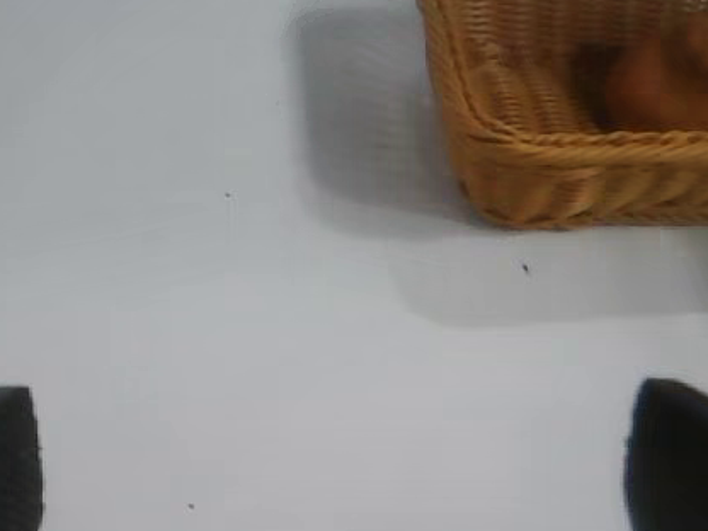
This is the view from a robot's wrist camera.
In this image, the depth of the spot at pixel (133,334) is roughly 42.4 cm.
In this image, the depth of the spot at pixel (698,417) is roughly 10.6 cm.
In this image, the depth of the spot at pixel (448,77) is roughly 42.9 cm.
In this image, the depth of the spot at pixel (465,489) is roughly 38.8 cm.
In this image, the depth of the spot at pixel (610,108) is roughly 51.9 cm.
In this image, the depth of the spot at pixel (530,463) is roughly 39.8 cm.
